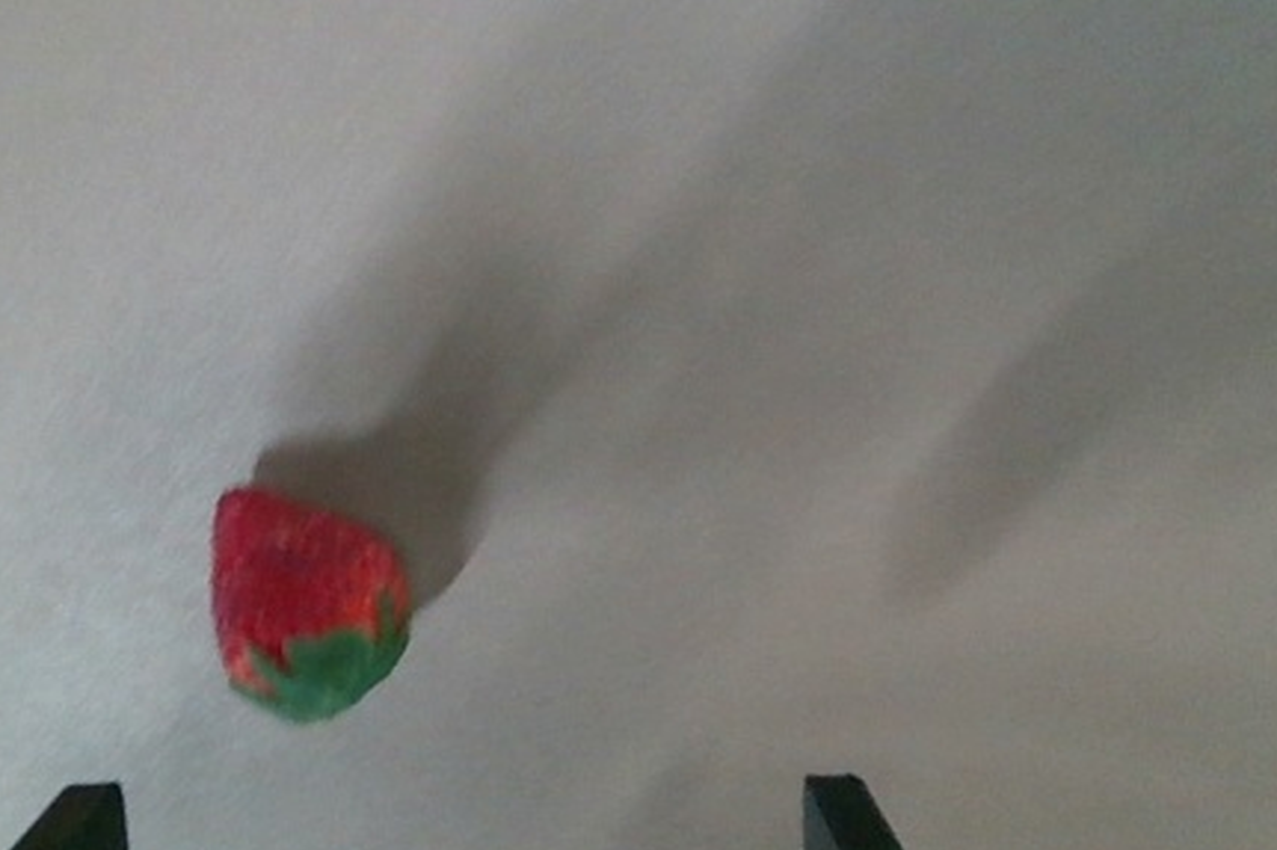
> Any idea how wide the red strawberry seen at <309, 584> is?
3.1cm
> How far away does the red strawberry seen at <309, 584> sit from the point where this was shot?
18.1cm
